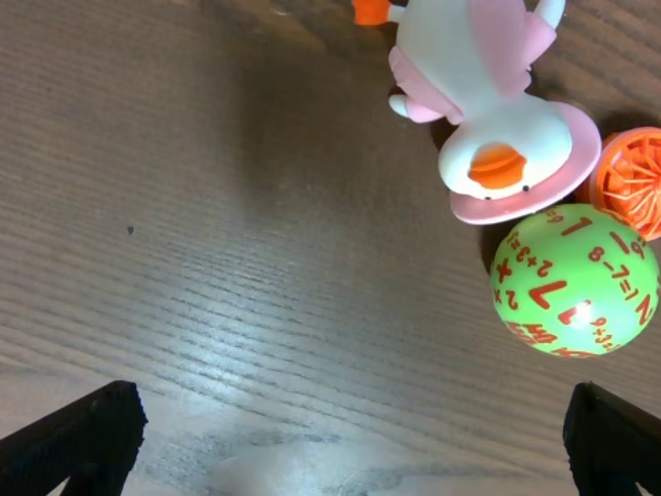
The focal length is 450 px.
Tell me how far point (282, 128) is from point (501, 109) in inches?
3.75

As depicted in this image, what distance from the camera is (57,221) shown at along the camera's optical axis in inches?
8.13

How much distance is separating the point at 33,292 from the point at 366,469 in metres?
0.187

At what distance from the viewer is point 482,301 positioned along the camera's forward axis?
22.5 centimetres

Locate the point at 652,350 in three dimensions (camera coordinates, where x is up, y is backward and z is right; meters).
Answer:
(-0.056, -0.236, 0.176)

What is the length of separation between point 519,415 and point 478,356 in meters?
0.043

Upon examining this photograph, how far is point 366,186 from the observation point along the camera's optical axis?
0.698 ft

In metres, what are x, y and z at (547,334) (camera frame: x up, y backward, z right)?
(-0.034, -0.174, 0.086)

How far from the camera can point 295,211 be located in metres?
0.212

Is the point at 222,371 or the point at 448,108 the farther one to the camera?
the point at 222,371

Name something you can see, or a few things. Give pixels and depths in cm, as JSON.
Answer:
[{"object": "orange ball", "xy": [647, 179], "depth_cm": 19.2}, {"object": "pink-and-white duck toy", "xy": [488, 102], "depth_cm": 16.7}, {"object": "green numbered ball", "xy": [574, 281], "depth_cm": 16.2}]

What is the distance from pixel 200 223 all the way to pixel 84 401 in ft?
0.443

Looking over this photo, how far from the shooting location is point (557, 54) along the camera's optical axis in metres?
0.208

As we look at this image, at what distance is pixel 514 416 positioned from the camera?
237 millimetres

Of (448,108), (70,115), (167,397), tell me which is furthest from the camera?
(167,397)

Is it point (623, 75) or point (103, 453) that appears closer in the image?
point (103, 453)

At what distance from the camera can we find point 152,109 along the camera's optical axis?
201 millimetres

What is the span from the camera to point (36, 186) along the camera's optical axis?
0.668 ft
